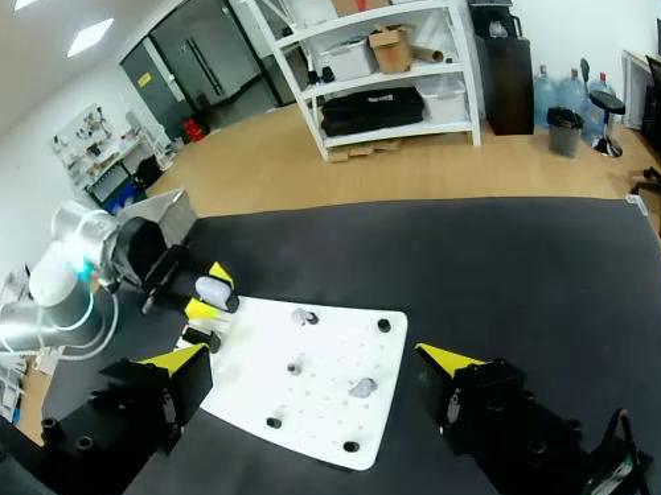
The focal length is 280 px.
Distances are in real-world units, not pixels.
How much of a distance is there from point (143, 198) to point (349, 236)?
4207 mm

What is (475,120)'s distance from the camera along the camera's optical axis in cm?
153.2

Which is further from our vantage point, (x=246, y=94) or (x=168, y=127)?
(x=168, y=127)

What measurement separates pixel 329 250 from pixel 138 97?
567.7 centimetres

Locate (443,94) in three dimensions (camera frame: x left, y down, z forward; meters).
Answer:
(-0.728, -0.981, 1.494)

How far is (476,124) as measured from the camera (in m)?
1.54

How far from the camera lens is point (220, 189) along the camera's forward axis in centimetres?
248.7

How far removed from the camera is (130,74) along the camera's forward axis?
341.2cm

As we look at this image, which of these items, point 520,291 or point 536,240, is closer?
point 520,291

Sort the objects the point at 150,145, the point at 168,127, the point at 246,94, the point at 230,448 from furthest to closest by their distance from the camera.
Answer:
1. the point at 168,127
2. the point at 150,145
3. the point at 246,94
4. the point at 230,448

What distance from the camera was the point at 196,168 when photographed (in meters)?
3.28

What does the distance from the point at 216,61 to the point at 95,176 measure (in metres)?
2.54

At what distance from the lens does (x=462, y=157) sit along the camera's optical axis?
1604 mm

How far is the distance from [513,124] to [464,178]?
700mm

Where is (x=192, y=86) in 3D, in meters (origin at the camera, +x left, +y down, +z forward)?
(2.257, -2.697, 3.668)

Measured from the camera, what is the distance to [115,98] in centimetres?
332.0

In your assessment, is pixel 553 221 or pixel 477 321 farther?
pixel 553 221

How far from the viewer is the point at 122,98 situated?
135.74 inches

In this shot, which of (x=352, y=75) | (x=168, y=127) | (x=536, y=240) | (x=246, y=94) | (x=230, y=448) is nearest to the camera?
(x=230, y=448)

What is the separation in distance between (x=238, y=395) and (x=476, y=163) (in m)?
1.77

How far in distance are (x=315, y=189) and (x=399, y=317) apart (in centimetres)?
169.8

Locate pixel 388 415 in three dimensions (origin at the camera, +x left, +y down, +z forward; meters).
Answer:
(-0.052, 0.148, 0.212)

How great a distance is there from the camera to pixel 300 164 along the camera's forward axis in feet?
7.28
